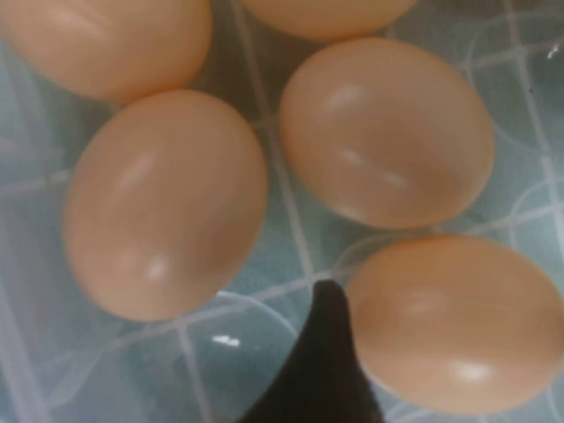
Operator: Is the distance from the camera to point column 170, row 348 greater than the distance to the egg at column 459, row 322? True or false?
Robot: True
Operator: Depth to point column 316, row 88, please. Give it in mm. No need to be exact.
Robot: 119
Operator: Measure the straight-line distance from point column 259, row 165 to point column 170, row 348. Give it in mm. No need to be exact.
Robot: 64
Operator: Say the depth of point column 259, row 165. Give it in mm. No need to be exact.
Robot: 119
